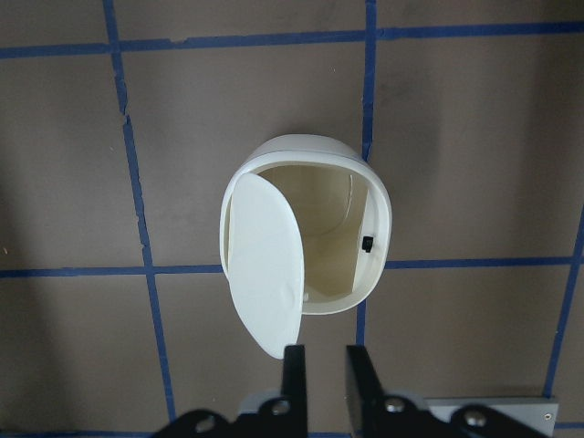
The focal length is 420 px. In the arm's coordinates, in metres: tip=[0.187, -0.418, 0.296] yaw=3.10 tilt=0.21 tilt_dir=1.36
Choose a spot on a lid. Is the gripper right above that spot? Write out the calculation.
Lid: pixel (265, 255)
Going straight down, the gripper lands at: (315, 192)
Offset right in the picture ≈ -0.034 m
Offset up in the picture ≈ 0.003 m
Picture right, in the arm's axes = (cos(yaw), sin(yaw)) = (cos(3.10), sin(3.10)) = (-0.999, 0.042)
Picture up, in the arm's axes = (-sin(yaw), cos(yaw)) = (-0.042, -0.999)
Move = offset right × picture right + offset up × picture up = -0.034 × (-0.999, 0.042) + 0.003 × (-0.042, -0.999) = (0.034, -0.004) m
Goal = tip + move = (0.187, -0.418) + (0.034, -0.004) = (0.221, -0.422) m
Distance to move = √(0.034² + (-0.004)²) = 0.034 m
Lined up (within 0.02 m)? 0.034 ≥ 0.02, so no
